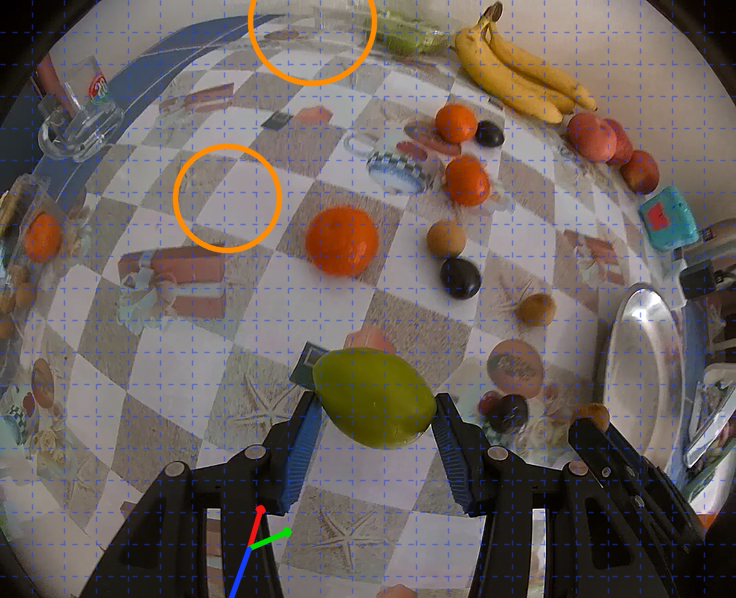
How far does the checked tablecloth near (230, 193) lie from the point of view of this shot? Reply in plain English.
The checked tablecloth near (230, 193) sits 165 mm from the camera.
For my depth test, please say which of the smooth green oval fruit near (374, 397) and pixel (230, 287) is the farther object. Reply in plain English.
In terms of distance to the camera, between the smooth green oval fruit near (374, 397) and pixel (230, 287) the larger belongs to pixel (230, 287).
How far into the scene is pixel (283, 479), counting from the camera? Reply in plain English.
Looking through the camera, pixel (283, 479) is about 69 mm away.
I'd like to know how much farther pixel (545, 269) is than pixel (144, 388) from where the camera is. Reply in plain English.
In this image, pixel (545, 269) is behind pixel (144, 388) by roughly 64 mm.
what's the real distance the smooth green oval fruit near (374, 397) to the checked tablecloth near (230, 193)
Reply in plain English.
The 3D distance between the smooth green oval fruit near (374, 397) and the checked tablecloth near (230, 193) comes to 167 mm.
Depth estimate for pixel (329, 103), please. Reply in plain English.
Along the camera's viewing axis, pixel (329, 103) is 194 mm out.
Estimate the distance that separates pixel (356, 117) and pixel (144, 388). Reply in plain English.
Straight-line distance, pixel (356, 117) to pixel (144, 388): 261 mm.
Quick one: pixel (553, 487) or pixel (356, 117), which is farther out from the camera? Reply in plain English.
In terms of distance to the camera, between pixel (356, 117) and pixel (553, 487) the larger belongs to pixel (356, 117).
